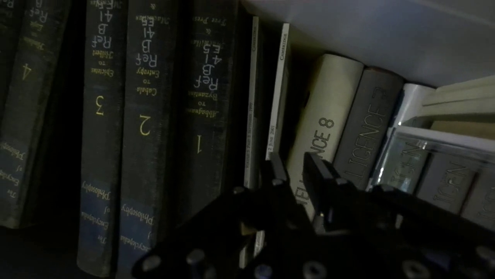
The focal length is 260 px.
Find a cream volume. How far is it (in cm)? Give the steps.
Position in the image: (325, 100)
Endpoints: (297, 128), (338, 142)
Size in the image = sqrt((338 - 297)^2 + (142 - 128)^2) = 43 px
Physical size ≈ 4.3 cm
Depth = focal length * physical size / size in the image = 260 * 4.3 / 43 = 26.0 cm
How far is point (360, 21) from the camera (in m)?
0.18
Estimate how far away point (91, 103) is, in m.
0.24
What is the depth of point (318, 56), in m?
0.29
